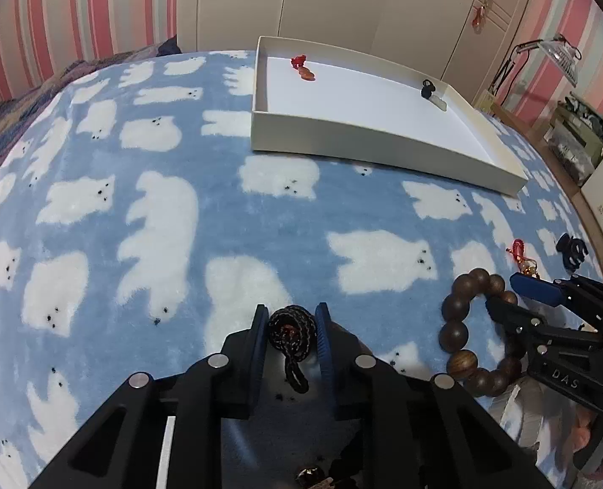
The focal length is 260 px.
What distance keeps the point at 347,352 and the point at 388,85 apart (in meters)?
0.386

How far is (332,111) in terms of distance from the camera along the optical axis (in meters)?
0.241

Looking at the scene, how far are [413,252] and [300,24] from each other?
3.381 ft

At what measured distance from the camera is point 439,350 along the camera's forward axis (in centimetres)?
13.2

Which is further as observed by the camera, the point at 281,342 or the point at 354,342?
the point at 281,342

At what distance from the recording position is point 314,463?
9.0 cm

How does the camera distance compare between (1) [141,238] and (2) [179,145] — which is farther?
(2) [179,145]

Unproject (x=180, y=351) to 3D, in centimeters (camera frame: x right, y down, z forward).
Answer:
(-5.7, 5.0, 10.6)

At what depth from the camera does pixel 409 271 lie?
0.158 metres

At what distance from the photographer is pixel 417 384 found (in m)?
0.067

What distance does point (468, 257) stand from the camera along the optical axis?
0.579 ft

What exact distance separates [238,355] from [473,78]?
61.74 inches

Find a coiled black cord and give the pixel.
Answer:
(291, 332)

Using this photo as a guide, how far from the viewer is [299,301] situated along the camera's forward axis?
0.133m

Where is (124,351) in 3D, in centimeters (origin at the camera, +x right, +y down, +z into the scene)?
(-8.5, 5.2, 9.8)

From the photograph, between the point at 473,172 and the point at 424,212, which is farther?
the point at 473,172

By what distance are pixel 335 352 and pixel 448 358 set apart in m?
0.098

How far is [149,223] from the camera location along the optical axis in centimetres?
13.7
